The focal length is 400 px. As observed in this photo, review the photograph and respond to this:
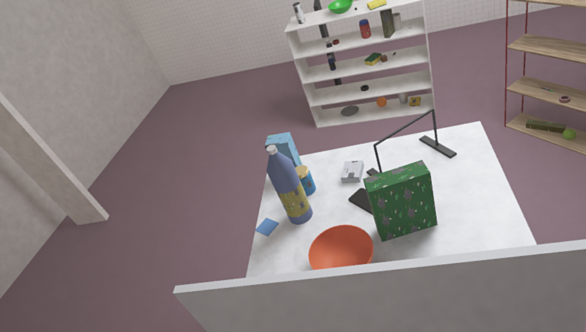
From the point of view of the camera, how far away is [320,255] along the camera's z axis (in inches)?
48.15

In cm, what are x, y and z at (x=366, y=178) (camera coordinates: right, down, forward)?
(20.8, 3.6, 113.1)

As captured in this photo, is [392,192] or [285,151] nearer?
[392,192]

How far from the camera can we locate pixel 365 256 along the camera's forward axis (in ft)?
3.876

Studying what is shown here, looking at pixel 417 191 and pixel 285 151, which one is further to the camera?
pixel 285 151

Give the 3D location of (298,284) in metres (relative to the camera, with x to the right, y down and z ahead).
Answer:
(0.012, 0.252, 0.852)

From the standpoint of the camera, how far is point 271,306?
0.921 m

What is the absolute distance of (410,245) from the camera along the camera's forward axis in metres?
1.181

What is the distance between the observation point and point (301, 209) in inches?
52.90

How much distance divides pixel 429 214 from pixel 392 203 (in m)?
0.132

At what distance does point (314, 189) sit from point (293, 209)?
0.553 feet

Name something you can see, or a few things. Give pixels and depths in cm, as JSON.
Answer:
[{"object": "jar", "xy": [306, 179], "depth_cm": 142.4}, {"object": "bottle", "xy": [288, 187], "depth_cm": 127.3}, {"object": "box", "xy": [352, 171], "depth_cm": 145.7}, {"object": "bowl", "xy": [341, 247], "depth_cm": 124.1}]

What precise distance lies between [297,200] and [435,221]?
1.415 feet

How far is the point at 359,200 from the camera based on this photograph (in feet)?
4.483

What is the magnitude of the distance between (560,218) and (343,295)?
1631mm

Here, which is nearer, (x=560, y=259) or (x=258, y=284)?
(x=560, y=259)

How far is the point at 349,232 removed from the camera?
48.54 inches

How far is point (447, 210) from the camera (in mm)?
1232
